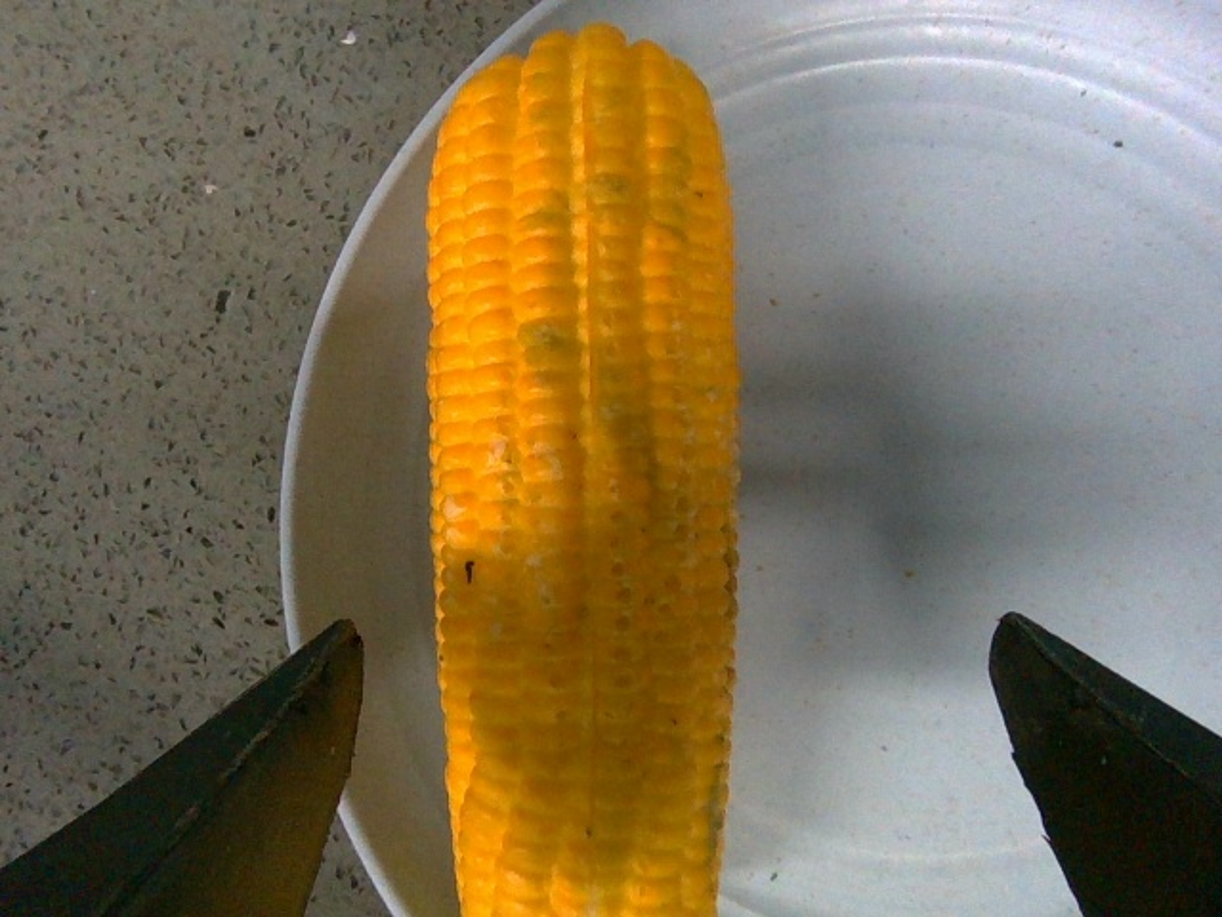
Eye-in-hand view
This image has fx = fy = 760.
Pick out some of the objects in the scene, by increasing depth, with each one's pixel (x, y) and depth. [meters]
- yellow corn cob: [583, 377], 0.105 m
- white plate: [980, 262], 0.144 m

